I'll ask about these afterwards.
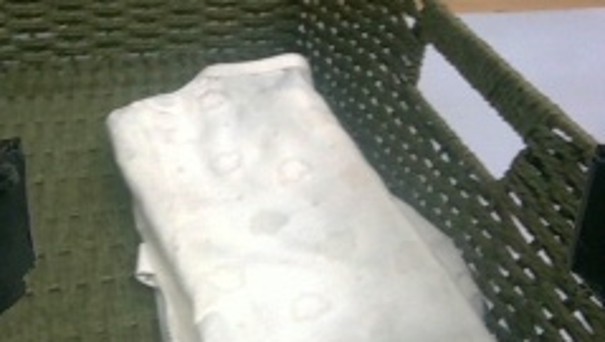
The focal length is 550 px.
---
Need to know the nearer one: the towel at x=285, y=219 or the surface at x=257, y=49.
The towel at x=285, y=219
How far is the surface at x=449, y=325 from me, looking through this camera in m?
0.242 m
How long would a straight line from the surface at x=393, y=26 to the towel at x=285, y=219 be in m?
0.121 m
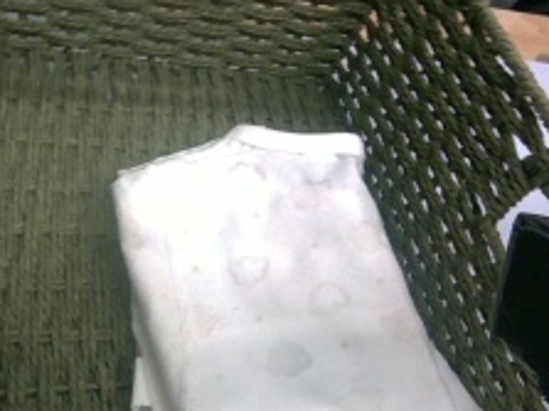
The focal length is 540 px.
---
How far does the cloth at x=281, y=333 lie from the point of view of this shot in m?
0.228 m
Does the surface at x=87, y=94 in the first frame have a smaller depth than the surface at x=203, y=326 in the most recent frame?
No
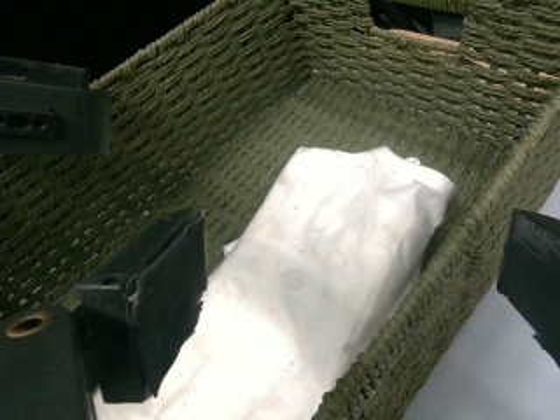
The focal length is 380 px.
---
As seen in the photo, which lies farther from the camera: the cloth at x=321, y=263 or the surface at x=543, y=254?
The cloth at x=321, y=263
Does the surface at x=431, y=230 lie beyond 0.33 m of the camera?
No
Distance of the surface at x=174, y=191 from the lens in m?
0.348 m
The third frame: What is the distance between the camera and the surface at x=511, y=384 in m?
0.194 m
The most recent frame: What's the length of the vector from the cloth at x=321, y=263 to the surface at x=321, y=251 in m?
0.009 m
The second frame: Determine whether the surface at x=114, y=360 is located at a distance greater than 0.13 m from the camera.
Yes
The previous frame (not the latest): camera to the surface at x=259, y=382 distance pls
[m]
0.214 m
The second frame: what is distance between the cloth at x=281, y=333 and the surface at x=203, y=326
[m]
0.035 m
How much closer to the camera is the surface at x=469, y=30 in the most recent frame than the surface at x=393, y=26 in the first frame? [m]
0.061 m
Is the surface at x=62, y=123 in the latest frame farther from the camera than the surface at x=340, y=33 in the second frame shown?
No
